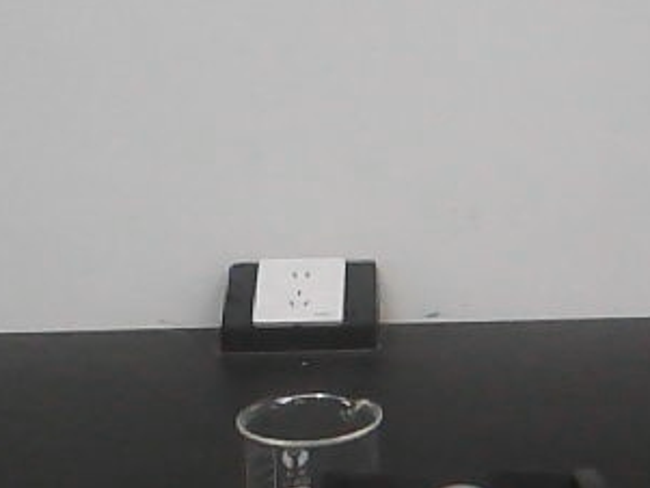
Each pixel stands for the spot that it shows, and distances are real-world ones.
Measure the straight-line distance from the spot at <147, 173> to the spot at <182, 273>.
4.1 in
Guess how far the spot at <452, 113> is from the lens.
41.2 in
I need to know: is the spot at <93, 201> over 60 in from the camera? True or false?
false
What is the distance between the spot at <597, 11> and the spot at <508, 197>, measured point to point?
7.9 in
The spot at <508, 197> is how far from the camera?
41.6 in
